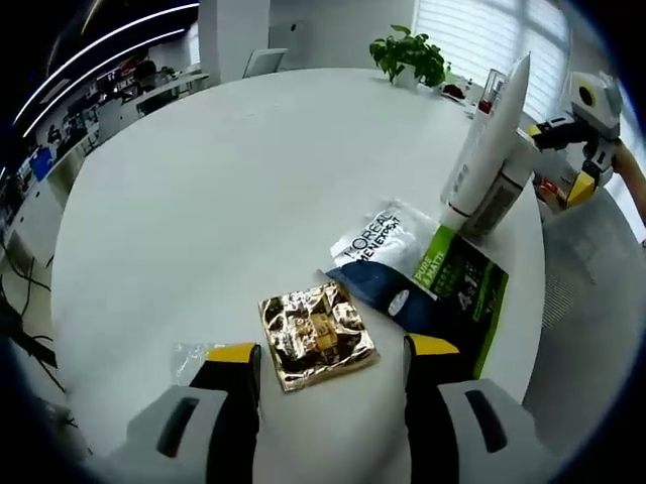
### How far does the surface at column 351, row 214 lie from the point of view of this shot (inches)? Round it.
8

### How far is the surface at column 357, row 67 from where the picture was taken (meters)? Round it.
1.95

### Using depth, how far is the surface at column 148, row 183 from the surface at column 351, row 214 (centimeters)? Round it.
28

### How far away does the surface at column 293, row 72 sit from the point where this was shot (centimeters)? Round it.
81

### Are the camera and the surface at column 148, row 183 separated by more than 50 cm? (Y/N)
N.

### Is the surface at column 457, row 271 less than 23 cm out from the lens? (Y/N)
Y.

